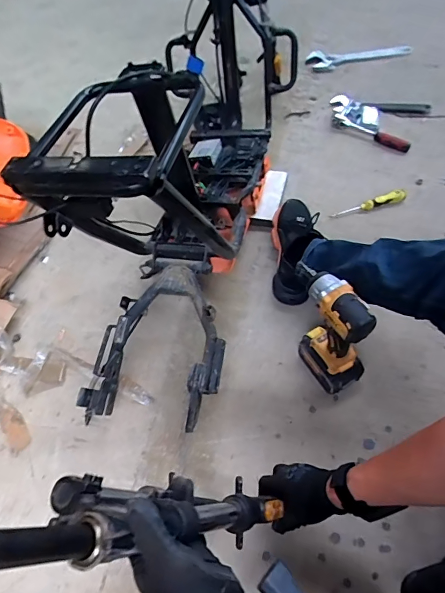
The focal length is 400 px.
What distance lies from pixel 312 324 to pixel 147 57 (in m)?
1.58

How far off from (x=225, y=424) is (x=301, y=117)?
3.367 ft

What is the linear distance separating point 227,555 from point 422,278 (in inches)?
21.83

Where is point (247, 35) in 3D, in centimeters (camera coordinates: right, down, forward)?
(8.3, -86.0, 133.8)

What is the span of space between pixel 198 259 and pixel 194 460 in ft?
1.32

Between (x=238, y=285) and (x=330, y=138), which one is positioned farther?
(x=330, y=138)

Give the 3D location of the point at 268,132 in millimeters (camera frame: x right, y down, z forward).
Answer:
(128, -454, 1121)

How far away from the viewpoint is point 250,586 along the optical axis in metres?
0.65

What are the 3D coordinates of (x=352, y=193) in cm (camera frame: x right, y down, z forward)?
(36.3, -28.7, 112.1)

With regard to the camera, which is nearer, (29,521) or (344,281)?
(344,281)

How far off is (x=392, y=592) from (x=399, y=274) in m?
0.51

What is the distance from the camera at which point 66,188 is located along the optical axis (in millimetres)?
505

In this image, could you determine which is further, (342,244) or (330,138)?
(330,138)

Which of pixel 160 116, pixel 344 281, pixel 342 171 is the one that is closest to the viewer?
pixel 344 281

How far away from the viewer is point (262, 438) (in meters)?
0.79

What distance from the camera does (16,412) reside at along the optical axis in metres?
0.86

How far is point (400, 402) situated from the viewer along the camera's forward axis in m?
0.80

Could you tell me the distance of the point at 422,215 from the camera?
3.347 ft

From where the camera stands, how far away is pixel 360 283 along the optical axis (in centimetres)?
70.6

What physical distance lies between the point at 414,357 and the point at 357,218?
401 mm

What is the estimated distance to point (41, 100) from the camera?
179.0 centimetres

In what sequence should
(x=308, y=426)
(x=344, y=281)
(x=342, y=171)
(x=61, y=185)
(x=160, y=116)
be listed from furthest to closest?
(x=342, y=171)
(x=308, y=426)
(x=160, y=116)
(x=344, y=281)
(x=61, y=185)

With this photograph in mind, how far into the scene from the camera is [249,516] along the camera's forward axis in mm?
499
